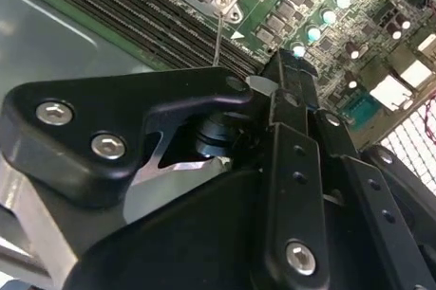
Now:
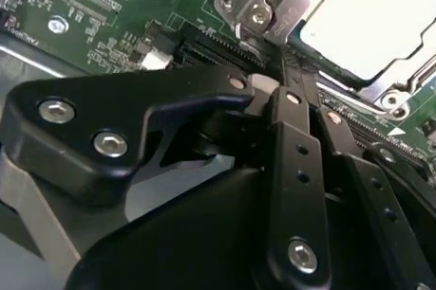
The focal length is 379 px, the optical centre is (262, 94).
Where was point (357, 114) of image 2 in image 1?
[204, 17]
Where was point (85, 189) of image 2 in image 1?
on the gripper
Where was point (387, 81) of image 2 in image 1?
out of view
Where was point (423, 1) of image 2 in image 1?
out of view
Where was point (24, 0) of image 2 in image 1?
out of view
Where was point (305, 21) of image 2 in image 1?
out of view
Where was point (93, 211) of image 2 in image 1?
on the gripper
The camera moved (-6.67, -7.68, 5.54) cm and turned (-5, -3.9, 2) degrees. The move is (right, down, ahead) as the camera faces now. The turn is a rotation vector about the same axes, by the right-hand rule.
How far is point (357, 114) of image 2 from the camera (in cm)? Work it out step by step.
Same point in image 1: (204, 17)
Lens distortion: small
Without the rotation = (204, 17) rotated by (5, 3.9, -2) degrees = (226, -16)
Shift in x = 226 − 357 = -131 px
Pixels from centre = 226 − 262 = -36 px
Depth = (focal length × move right − pixels from centre × move ahead) / shift = (379 × (-6.67) − (-36) × 5.54) / (-131) = (-2527.93 − (-199.44)) / (-131) = -2328.49 / (-131) = 17.8 cm
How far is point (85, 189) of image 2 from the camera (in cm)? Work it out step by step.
Same point in image 1: it moves with the camera, so can't triangulate
Depth by eye ≈ 6.6 cm
